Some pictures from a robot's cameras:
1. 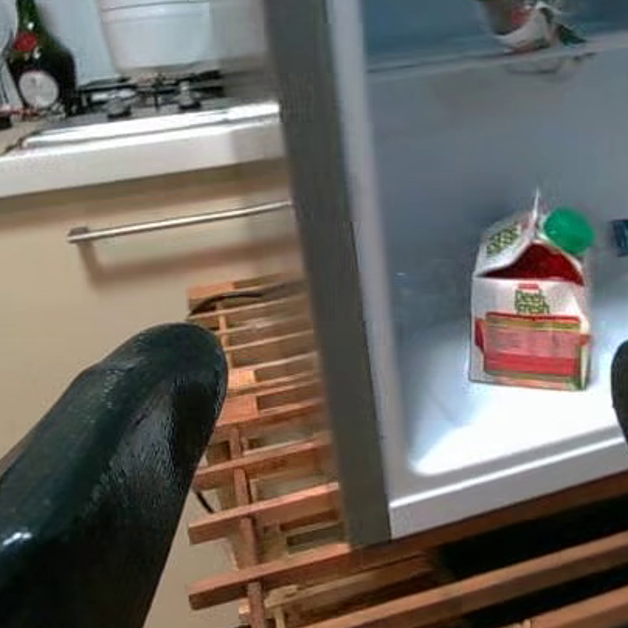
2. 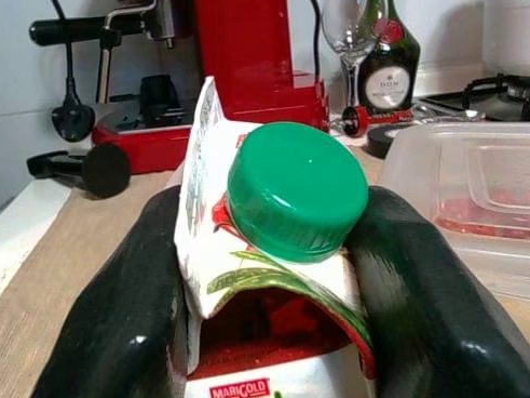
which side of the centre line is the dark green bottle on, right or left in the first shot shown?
left
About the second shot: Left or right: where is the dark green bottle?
right
